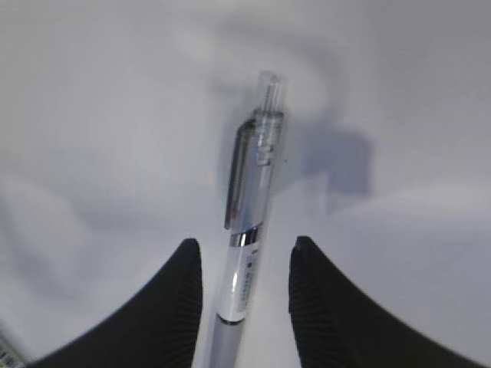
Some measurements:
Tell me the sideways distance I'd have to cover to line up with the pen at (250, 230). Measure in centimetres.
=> Right 0.3 centimetres.
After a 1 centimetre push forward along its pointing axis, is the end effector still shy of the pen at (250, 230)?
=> Yes.
